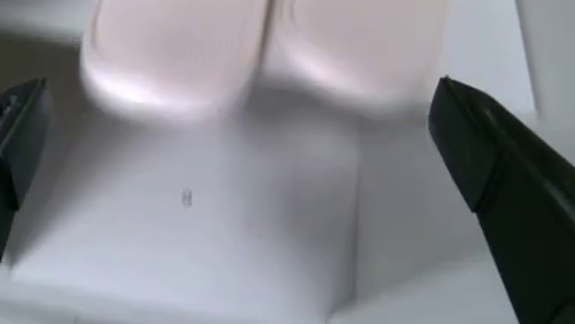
Relative to the camera, the point at (371, 282) sits at a depth of 37 cm.
Of the point at (517, 236) and the point at (380, 266), the one in front from the camera's view is the point at (517, 236).
The camera sees the point at (398, 29) at a depth of 21 cm.
The distance between the camera and the point at (104, 81) comes out to 18 cm.
In this image, the depth of the point at (538, 29) is roughly 24 cm.
